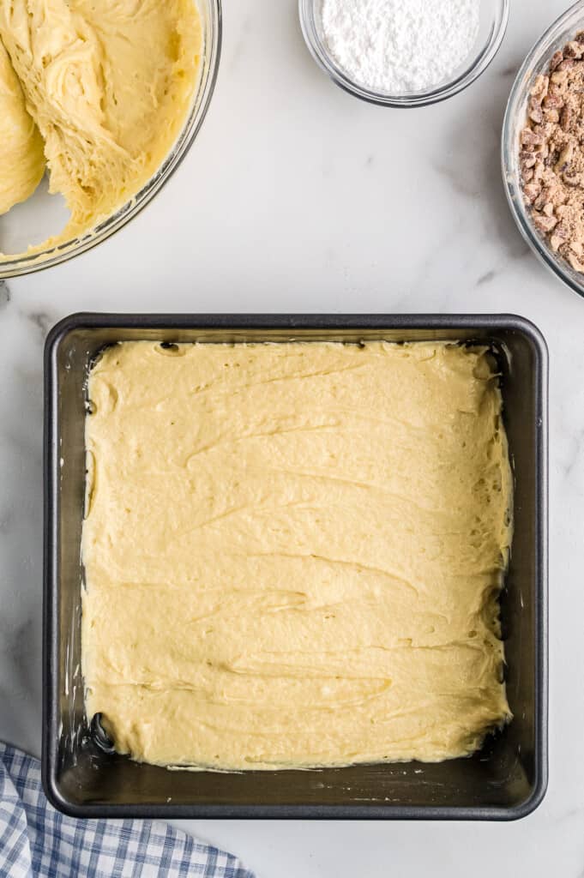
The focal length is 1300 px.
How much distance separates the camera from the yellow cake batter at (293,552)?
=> approximately 63.3 cm
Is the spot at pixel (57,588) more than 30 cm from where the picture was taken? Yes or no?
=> yes
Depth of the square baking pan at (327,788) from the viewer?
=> approximately 63.2 cm
